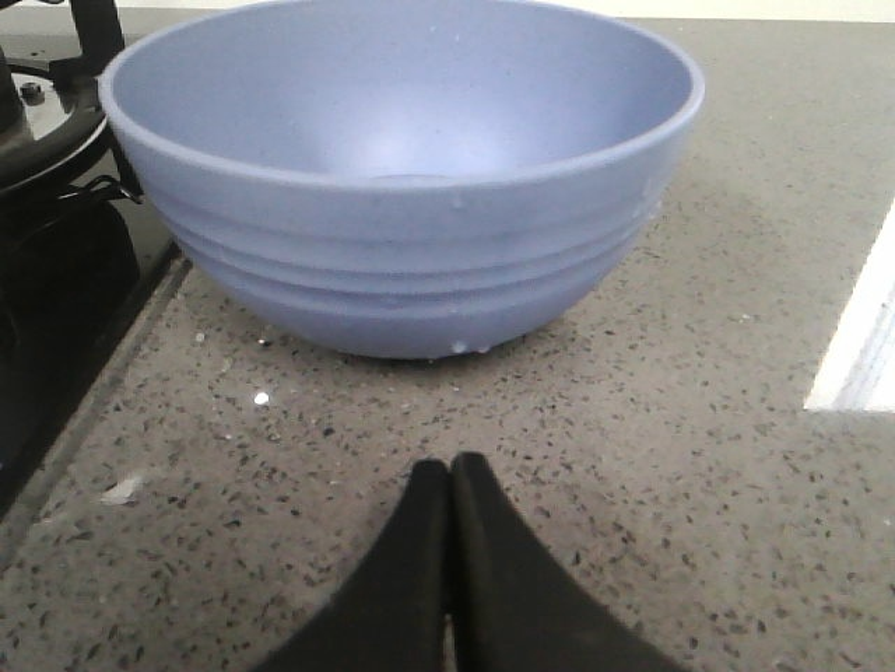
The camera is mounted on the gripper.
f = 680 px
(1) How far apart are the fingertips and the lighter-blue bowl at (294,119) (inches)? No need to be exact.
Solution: 7
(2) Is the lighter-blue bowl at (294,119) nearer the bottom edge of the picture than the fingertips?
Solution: no
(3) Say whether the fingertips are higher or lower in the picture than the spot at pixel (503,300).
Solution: lower
